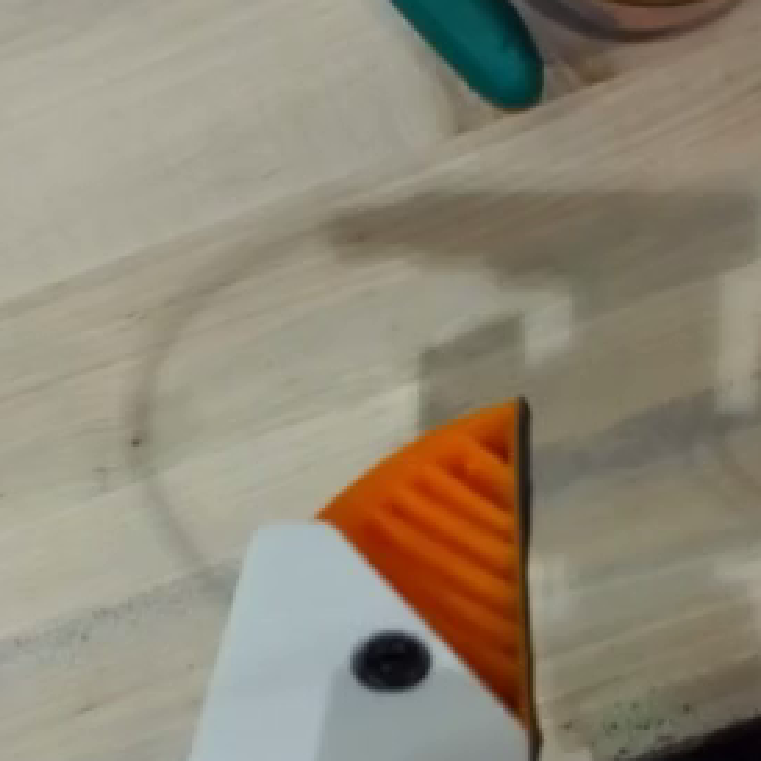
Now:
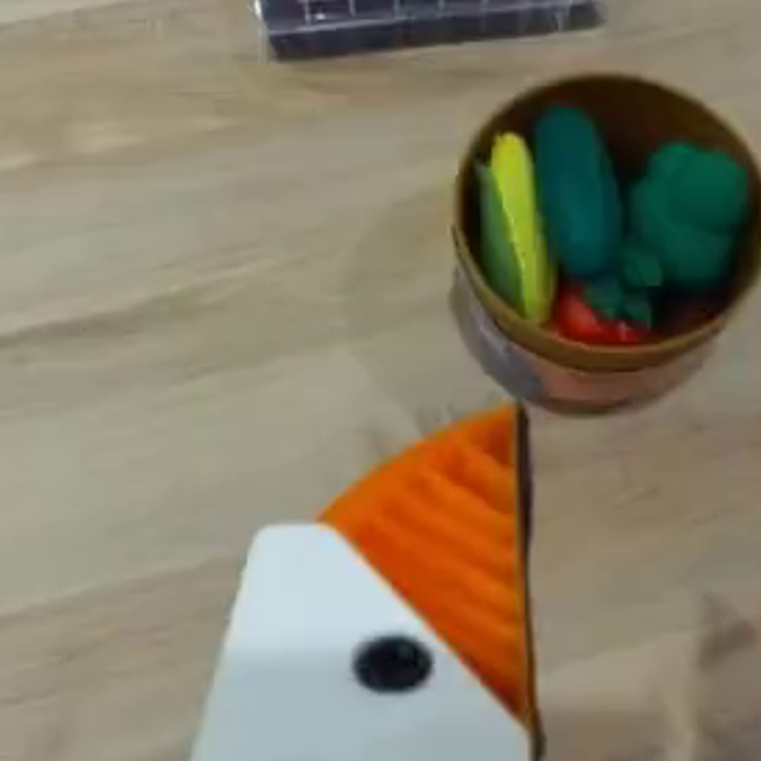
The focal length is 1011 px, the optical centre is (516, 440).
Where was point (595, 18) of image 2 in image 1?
out of view
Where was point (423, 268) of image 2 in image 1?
out of view
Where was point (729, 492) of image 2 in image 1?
out of view
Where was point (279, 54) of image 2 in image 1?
out of view
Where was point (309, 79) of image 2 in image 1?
out of view
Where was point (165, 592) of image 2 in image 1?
[224, 244]
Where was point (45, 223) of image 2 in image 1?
out of view
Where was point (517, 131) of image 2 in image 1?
out of view
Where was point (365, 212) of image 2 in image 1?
out of view
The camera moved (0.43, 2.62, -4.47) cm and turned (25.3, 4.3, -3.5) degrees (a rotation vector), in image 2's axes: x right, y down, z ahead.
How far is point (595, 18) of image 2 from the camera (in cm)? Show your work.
Same point in image 1: out of view, so can't triangulate
Depth: about 54.6 cm
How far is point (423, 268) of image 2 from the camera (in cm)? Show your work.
Same point in image 1: out of view, so can't triangulate
Depth: about 49.1 cm
